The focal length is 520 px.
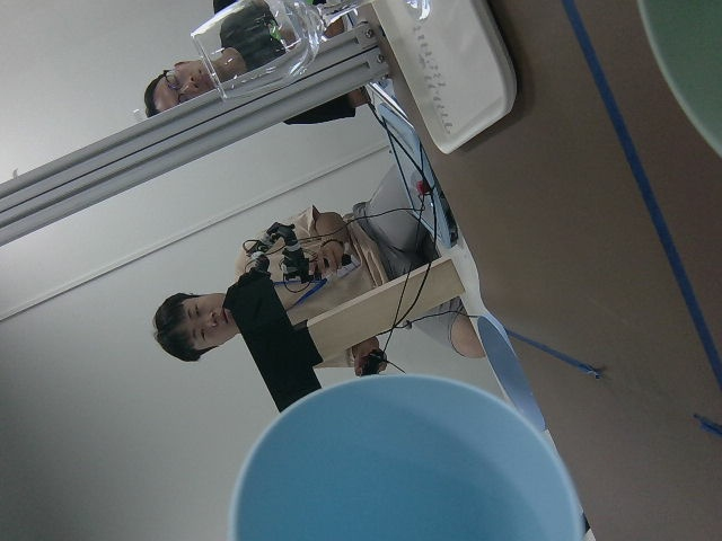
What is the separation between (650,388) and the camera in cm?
38.8

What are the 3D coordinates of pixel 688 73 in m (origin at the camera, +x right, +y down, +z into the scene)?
(0.099, -0.061, 0.159)

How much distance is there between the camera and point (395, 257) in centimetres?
165.6

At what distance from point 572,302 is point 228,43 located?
0.363m

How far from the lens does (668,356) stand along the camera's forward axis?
13.59 inches

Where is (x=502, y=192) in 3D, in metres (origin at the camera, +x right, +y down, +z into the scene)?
(0.132, -0.076, 0.493)

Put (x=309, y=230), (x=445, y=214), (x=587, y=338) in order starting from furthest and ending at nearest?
(x=309, y=230) → (x=445, y=214) → (x=587, y=338)

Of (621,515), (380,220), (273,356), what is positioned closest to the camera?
(621,515)

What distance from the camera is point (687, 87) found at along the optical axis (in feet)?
0.522

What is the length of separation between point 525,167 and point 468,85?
9.1cm

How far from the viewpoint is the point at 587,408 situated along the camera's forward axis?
534mm

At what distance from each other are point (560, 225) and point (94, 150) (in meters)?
0.534

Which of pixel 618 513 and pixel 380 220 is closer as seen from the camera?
pixel 618 513

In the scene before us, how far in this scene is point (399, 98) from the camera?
66.5 cm

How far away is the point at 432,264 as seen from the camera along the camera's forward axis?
4.357ft

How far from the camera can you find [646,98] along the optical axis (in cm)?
25.7

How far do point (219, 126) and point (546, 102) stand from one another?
420mm

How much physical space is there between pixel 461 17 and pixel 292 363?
3.303 feet

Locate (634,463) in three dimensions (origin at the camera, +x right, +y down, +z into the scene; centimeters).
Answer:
(25.0, 17.5, 48.0)

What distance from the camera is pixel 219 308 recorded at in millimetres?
1665

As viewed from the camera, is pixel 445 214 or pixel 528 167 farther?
pixel 445 214

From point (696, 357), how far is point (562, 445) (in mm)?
410

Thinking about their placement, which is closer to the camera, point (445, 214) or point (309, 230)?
point (445, 214)
